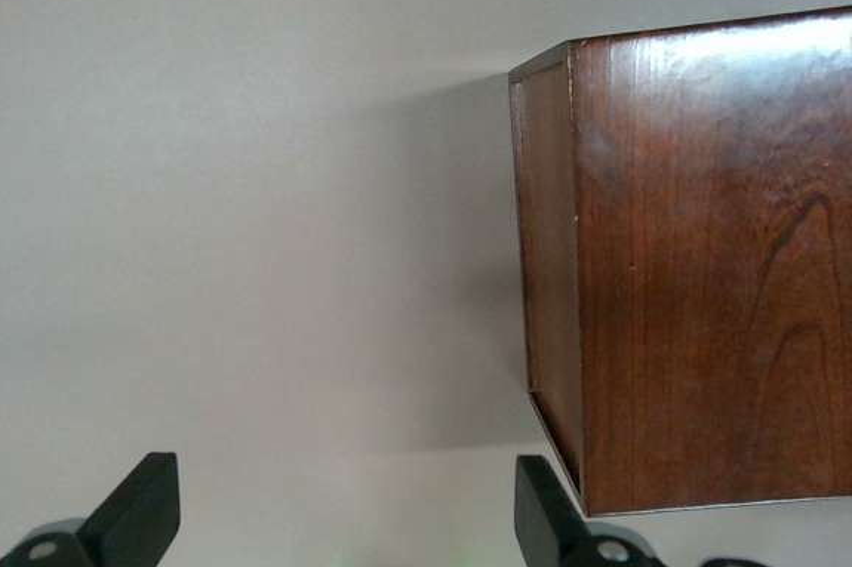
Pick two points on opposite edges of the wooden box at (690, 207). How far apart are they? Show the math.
True size ≈ 33.9 cm
Opposite edges: (679, 28), (710, 503)
Size in the image = √((710 - 679)² + (503 - 28)²) = 476 px
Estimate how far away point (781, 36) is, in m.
0.35
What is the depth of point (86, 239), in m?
0.62
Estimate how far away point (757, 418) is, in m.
0.41
